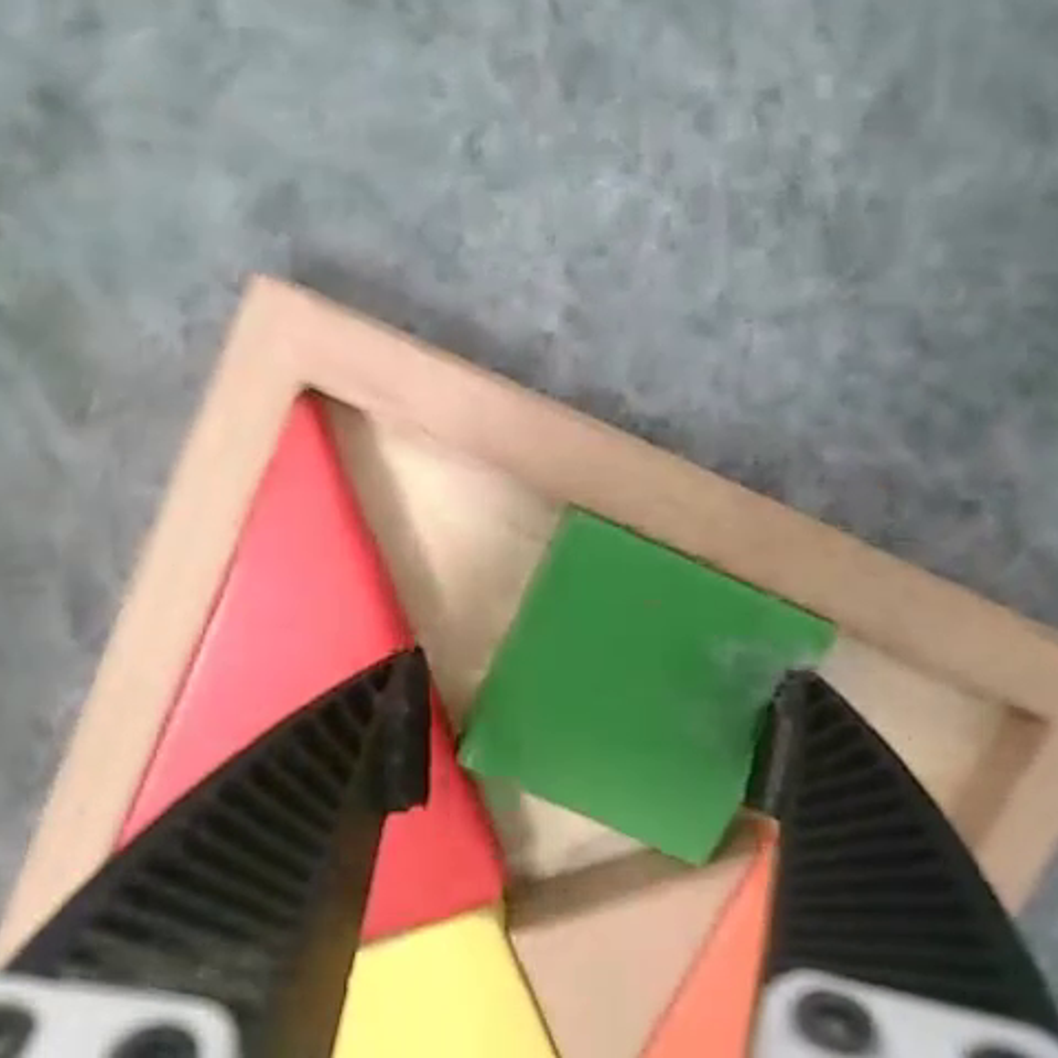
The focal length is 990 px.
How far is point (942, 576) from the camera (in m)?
0.132
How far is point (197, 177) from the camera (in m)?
0.126
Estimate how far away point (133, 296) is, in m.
0.129
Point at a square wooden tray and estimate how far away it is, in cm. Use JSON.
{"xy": [463, 411], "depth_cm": 12.2}
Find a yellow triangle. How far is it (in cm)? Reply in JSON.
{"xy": [441, 997], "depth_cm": 13.6}
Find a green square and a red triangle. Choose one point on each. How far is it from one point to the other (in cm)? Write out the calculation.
Green square: pixel (635, 675), depth ≈ 12.5 cm
Red triangle: pixel (298, 629), depth ≈ 12.7 cm
Difference across the image ≈ 4.3 cm
Depth difference = 12.7 - 12.5 = 0.2 cm
Straight-line distance = sqrt(difference across the image^2 + depth difference^2) = sqrt(4.3^2 + 0.2^2) = 4.3 cm
